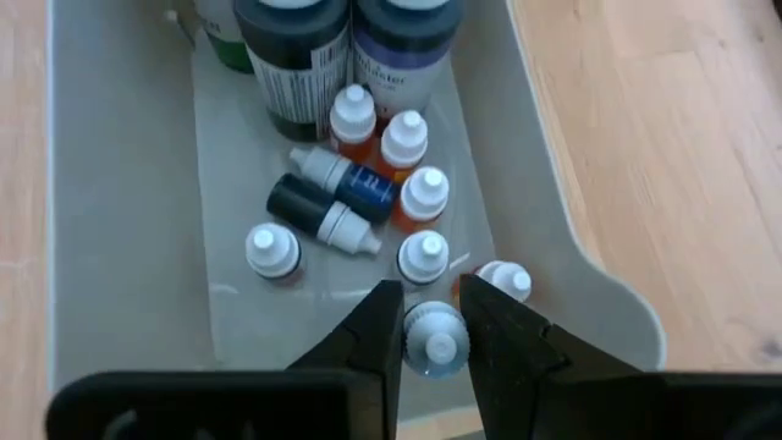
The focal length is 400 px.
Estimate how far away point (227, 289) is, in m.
0.162
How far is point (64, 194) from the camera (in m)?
0.089
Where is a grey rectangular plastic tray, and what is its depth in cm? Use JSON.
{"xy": [169, 150], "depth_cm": 14.6}
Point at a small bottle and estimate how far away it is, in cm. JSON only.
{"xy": [348, 181], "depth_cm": 15.7}
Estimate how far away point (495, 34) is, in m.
0.153
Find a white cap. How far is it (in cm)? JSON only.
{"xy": [406, 135], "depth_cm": 14.3}
